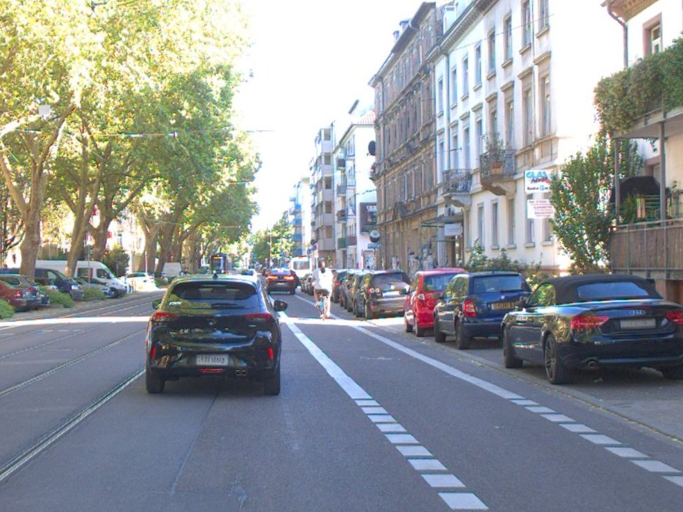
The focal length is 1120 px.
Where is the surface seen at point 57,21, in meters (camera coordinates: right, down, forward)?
(-8.19, -6.47, 31.91)

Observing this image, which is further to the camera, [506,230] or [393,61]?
[393,61]

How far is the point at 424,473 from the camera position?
8.68 m

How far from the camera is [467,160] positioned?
5420 cm

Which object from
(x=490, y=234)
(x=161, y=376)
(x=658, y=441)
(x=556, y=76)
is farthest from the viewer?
(x=490, y=234)

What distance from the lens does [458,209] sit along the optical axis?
56.1m

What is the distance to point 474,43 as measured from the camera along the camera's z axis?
5141 centimetres

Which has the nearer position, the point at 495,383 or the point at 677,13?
the point at 495,383

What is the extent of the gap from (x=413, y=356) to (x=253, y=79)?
190 ft

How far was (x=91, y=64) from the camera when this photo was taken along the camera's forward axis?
4238 centimetres

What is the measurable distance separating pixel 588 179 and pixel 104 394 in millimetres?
18668

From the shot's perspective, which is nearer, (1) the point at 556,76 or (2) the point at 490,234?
(1) the point at 556,76

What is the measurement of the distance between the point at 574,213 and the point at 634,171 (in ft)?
10.3

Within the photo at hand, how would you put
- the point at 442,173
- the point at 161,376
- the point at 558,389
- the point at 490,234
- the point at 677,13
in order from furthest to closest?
the point at 442,173
the point at 490,234
the point at 677,13
the point at 558,389
the point at 161,376

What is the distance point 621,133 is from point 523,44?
16.6 m

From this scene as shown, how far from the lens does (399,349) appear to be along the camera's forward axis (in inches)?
905

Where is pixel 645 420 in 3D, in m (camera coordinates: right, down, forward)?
(3.12, 1.62, 11.81)

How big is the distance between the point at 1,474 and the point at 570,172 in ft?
80.7

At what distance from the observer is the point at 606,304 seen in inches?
582

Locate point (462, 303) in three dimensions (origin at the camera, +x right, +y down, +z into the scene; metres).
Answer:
(2.39, 0.91, 22.49)

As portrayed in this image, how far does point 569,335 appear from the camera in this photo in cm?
1484

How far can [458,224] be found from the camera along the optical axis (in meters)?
54.9

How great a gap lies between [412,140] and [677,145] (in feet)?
139
